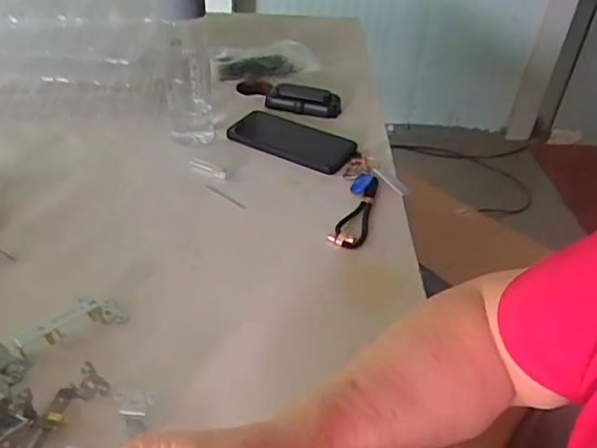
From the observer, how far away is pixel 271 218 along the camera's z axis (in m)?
0.621

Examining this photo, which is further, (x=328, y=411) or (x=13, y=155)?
(x=13, y=155)

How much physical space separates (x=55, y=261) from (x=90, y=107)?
0.296 metres

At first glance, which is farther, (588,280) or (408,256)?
(408,256)

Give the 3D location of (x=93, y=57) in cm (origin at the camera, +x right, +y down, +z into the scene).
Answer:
(-26.7, -21.6, 70.2)

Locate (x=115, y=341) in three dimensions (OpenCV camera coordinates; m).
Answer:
(-0.162, 0.103, 0.476)

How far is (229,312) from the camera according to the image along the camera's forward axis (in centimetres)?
53.7

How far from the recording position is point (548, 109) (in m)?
2.092

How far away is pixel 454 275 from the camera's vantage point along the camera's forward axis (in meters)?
1.058

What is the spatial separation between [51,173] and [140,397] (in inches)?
14.72

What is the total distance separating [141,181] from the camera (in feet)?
2.058

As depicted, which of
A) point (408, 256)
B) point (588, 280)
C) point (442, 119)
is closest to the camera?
point (588, 280)

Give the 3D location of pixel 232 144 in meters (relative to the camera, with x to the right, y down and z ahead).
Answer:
(-0.089, -0.107, 0.733)

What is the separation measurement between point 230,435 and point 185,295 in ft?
0.807

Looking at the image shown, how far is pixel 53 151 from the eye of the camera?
711 mm

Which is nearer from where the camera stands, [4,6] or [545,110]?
[4,6]

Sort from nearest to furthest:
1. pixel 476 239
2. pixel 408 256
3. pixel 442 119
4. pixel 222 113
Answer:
pixel 408 256
pixel 222 113
pixel 476 239
pixel 442 119

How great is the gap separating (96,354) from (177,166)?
289 mm

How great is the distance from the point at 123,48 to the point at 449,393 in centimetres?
59.4

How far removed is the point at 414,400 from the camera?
0.373 meters

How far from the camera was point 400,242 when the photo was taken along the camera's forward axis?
596 mm

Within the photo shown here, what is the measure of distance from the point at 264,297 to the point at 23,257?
0.799 ft

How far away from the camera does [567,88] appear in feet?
6.741
